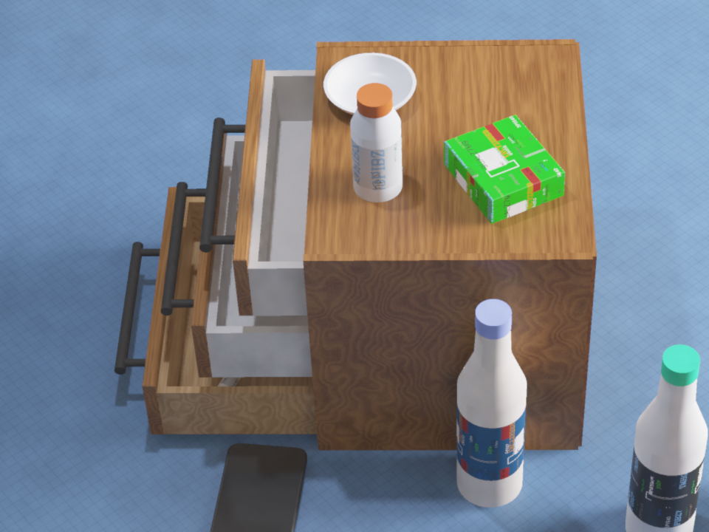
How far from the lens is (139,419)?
1.835 m

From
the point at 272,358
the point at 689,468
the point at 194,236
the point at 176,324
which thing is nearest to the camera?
the point at 689,468

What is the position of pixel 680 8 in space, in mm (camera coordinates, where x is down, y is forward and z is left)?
(-297, 2224, -376)

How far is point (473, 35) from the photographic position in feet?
7.235

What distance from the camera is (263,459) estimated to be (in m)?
1.787

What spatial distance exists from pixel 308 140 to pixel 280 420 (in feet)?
0.880

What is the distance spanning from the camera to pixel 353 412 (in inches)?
69.29

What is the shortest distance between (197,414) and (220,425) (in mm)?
26

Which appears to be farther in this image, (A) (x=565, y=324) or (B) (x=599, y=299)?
(B) (x=599, y=299)

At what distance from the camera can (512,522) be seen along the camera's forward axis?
5.700ft

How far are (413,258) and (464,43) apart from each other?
0.281m

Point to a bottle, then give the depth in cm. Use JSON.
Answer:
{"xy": [491, 412], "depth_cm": 165.1}

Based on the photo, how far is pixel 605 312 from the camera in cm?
190.7

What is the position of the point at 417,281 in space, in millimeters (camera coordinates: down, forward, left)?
(13, 1630, -53)

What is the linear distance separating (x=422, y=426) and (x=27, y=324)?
16.77 inches

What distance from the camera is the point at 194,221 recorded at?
1958 mm

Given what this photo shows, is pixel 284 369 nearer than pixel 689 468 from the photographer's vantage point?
No

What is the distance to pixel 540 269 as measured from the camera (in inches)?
63.59
